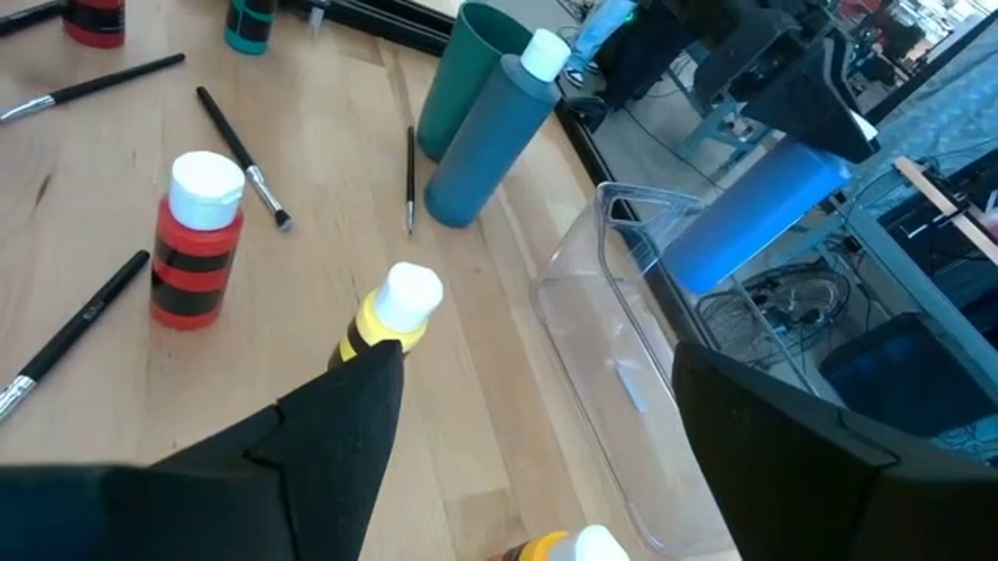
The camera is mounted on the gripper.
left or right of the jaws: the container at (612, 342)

right

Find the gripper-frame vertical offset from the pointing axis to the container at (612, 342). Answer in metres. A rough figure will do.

0.15 m down

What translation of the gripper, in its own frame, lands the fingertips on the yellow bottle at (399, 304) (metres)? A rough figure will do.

0.05 m to the left; 0.04 m down; 0.11 m forward

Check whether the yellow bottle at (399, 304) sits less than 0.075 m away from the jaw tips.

no

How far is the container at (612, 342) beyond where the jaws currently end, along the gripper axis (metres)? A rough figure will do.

about 0.30 m

